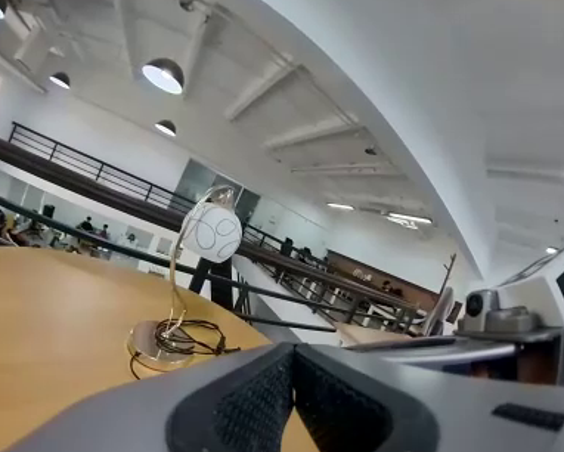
> I'm wondering how far the surface at (440, 79) is from the lamp at (205, 237).
I'd say 2.53 meters.
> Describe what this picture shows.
A tilted view over a gripper shows a table lamp with a round white shade and a coiled dark cord on a wooden surface, in a large white-ceilinged indoor space with railings and hanging lights.
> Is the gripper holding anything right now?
No, the gripper doesn't appear to be holding anything.
> Using depth, how far is the surface at (403, 279) from the surface at (155, 245)?
Looks like 6.48 meters.
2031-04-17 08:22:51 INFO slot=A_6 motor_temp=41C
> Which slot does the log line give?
A_6
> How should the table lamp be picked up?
Gently by its stem or base, minding the cord.
